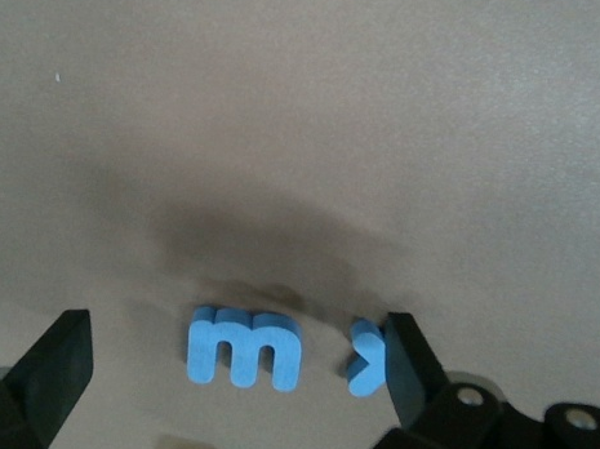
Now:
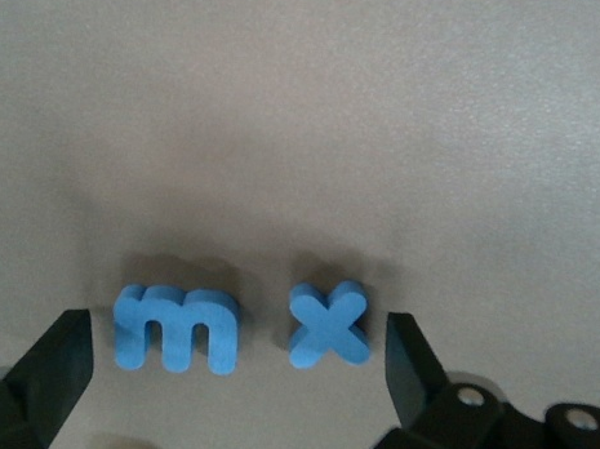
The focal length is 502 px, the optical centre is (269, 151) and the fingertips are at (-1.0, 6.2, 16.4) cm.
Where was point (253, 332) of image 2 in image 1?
[315, 355]
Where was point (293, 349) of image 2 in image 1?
[353, 378]
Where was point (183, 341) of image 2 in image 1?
[251, 360]
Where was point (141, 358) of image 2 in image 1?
[211, 373]
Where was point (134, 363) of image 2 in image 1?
[204, 377]
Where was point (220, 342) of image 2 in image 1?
[284, 363]
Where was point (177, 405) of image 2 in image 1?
[239, 415]
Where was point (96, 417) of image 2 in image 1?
[164, 421]
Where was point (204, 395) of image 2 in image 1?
[265, 408]
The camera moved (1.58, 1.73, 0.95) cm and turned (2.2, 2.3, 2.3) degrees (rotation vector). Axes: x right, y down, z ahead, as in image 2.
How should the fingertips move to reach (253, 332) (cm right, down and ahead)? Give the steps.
Same point in image 1: (315, 355)
Lens distortion: small
With the camera's turn undone = (315, 355) rotated by (-2.2, -2.3, -2.3) degrees = (304, 375)
Disparity in x = 304 - 253 = 51 px
Pixels from centre = 304 - 269 = 35 px
Depth = (focal length * move right - pixels from centre * move ahead) / disparity = (502 * 1.58 - 35 * 0.95) / 51 = (793.16 - 33.25) / 51 = 759.91 / 51 = 14.9 cm
Right of the camera = (x - centre x) * depth / focal length = (253 - 269) * 14.9 / 502 = -0.5 cm
Down from the camera = (y - centre y) * depth / focal length = (332 - 151) * 14.9 / 502 = 5.4 cm
From the fingertips = (right, down, depth) - fingertips = (-0.5, 5.4, 14.9) - (-1.0, 6.2, 16.4) = (0.5, -0.8, -1.5) cm
Is that point where the fingertips would close? yes
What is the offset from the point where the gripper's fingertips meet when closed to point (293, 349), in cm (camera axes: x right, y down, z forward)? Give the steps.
Same point in image 1: (353, 378)
Lens distortion: small
With the camera's turn undone = (353, 378) rotated by (-2.2, -2.3, -2.3) degrees = (343, 397)
Disparity in x = 343 - 293 = 50 px
Pixels from centre = 343 - 269 = 74 px
Depth = (focal length * move right - pixels from centre * move ahead) / disparity = (502 * 1.58 - 74 * 0.95) / 50 = (793.16 - 70.3) / 50 = 722.86 / 50 = 14.5 cm
Right of the camera = (x - centre x) * depth / focal length = (293 - 269) * 14.5 / 502 = 0.7 cm
Down from the camera = (y - centre y) * depth / focal length = (349 - 151) * 14.5 / 502 = 5.7 cm
From the fingertips = (right, down, depth) - fingertips = (0.7, 5.7, 14.5) - (-1.0, 6.2, 16.4) = (1.7, -0.5, -1.9) cm
Is that point where the fingertips would close? yes
